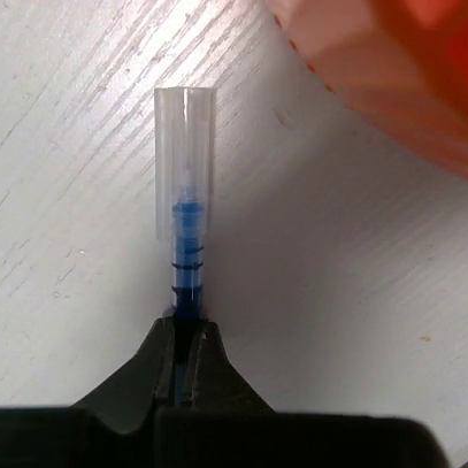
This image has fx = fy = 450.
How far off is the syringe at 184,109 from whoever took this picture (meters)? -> 0.12 meters or so.
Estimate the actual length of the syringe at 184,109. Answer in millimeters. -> close to 67 millimeters
